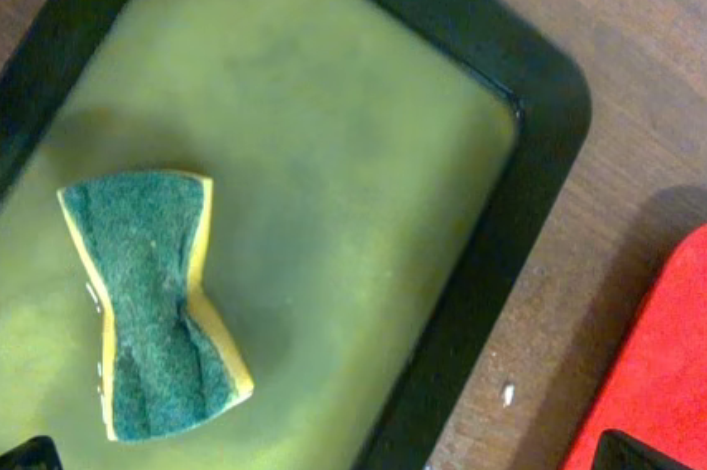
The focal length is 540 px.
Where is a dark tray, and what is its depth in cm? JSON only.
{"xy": [479, 290], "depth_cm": 22.3}
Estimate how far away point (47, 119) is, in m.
0.20
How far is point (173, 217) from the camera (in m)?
0.18
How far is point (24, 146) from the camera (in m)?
0.19
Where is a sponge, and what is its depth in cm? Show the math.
Location: (153, 306)
Edge pixels: (131, 173), (184, 431)
Size in pixels = √((184 − 131)² + (431 − 173)²) = 263 px
True size ≈ 9.0 cm
Depth = focal length × true size ÷ size in pixels = 540 × 9.0 ÷ 263 = 18.5 cm
